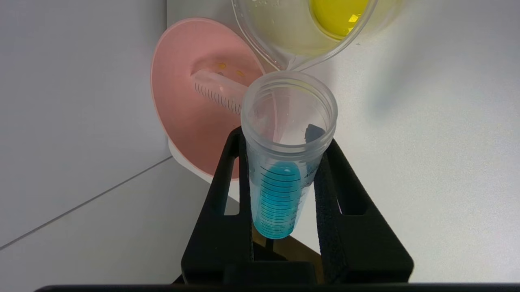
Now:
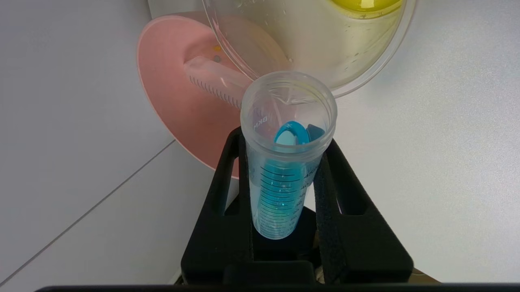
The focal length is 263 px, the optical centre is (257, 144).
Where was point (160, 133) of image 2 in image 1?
[154, 152]
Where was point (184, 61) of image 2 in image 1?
[191, 73]
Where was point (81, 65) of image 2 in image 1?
[97, 68]
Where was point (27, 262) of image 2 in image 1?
out of view
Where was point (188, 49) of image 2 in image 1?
[197, 63]
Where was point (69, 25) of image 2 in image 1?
[96, 32]
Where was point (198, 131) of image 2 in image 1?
[195, 138]
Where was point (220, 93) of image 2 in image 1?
[222, 98]
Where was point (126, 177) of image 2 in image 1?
[113, 190]
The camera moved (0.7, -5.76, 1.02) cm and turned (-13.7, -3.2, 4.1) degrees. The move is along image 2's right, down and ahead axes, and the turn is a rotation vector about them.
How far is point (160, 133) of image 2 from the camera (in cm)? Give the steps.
In image 1: (154, 152)
Lens distortion: small
Corrected for the turn = (154, 152) rotated by (13.7, 3.2, -4.1) degrees = (168, 96)
Parallax in y = 96 − 133 = -37 px
Pixels from centre = 96 − 144 = -48 px
Depth = (focal length × move down − pixels from centre × move ahead) ÷ parallax = (263 × (-5.76) − (-48) × 1.02) ÷ (-37) = (-1514.88 − (-48.96)) ÷ (-37) = -1465.92 ÷ (-37) = 39.6 cm
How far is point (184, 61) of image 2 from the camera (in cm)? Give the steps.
In image 1: (191, 73)
Lens distortion: small
Corrected for the turn = (191, 73) rotated by (13.7, 3.2, -4.1) degrees = (193, 6)
Parallax in y = 6 − 61 = -55 px
Pixels from centre = 6 − 144 = -138 px
Depth = (focal length × move down − pixels from centre × move ahead) ÷ parallax = (263 × (-5.76) − (-138) × 1.02) ÷ (-55) = (-1514.88 − (-140.76)) ÷ (-55) = -1374.12 ÷ (-55) = 25.0 cm
